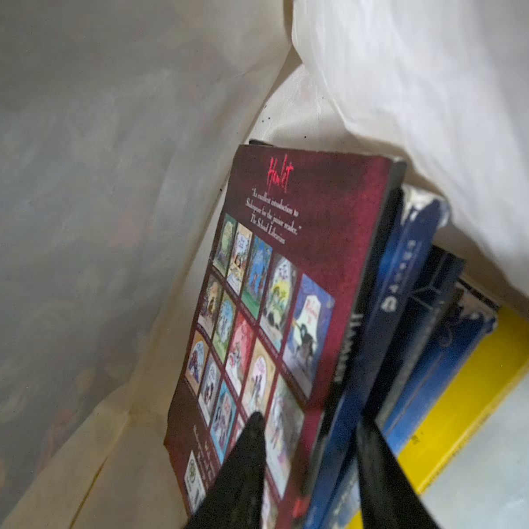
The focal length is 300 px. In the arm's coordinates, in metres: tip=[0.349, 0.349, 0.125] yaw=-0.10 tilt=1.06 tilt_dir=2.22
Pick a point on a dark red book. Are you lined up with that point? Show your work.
Dark red book: pixel (306, 217)
Spot straight below the gripper: (300, 427)
Offset right in the image ≈ 0.003 m
Offset up in the image ≈ 0.066 m
Image right, in the arm's axes = (cos(yaw), sin(yaw)) = (cos(-0.10), sin(-0.10)) = (0.995, -0.100)
Image up, in the arm's axes = (-sin(yaw), cos(yaw)) = (0.100, 0.995)
Move = offset right · image right + offset up · image up = 0.003 · (0.995, -0.100) + 0.066 · (0.100, 0.995) = (0.010, 0.065) m
New position = tip + move = (0.349, 0.349) + (0.010, 0.065) = (0.359, 0.414) m
Distance to move = √(0.010² + 0.065²) = 0.066 m
Lined up (within 0.02 m)? 0.066 ≥ 0.02, so no
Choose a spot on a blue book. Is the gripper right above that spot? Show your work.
Blue book: pixel (424, 210)
Spot straight below the gripper: (300, 427)
Offset right in the image ≈ 0.045 m
Offset up in the image ≈ 0.056 m
Image right, in the arm's axes = (cos(yaw), sin(yaw)) = (cos(-0.10), sin(-0.10)) = (0.995, -0.100)
Image up, in the arm's axes = (-sin(yaw), cos(yaw)) = (0.100, 0.995)
Move = offset right · image right + offset up · image up = 0.045 · (0.995, -0.100) + 0.056 · (0.100, 0.995) = (0.050, 0.051) m
New position = tip + move = (0.349, 0.349) + (0.050, 0.051) = (0.399, 0.400) m
Distance to move = √(0.050² + 0.051²) = 0.071 m
Lined up (within 0.02 m)? 0.071 ≥ 0.02, so no
